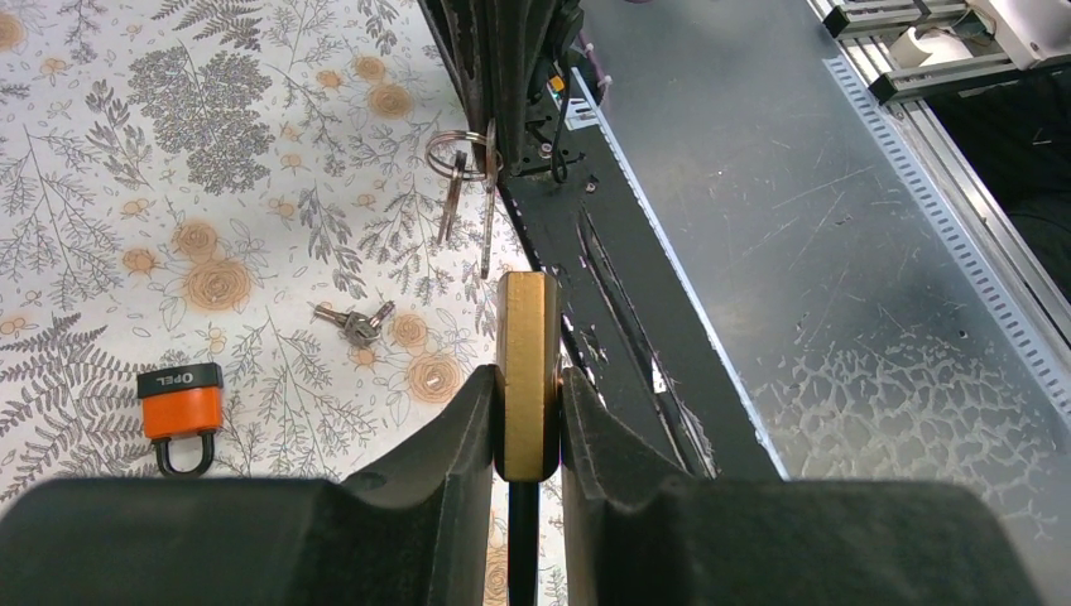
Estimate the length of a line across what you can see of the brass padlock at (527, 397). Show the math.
Physical size ≈ 4.5 cm
Edge pixels: (527, 483), (529, 272)
Size in the image = √((529 - 527)² + (483 - 272)²) = 211 px
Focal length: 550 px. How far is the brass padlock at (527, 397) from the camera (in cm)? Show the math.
Distance = focal length × physical size / size in the image = 550 × 4.5 / 211 = 11.7 cm
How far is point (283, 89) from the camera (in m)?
0.471
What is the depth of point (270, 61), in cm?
47.7
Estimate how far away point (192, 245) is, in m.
0.402
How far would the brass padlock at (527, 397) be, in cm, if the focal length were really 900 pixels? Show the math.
Distance = focal length × physical size / size in the image = 900 × 4.5 / 211 = 19.2 cm
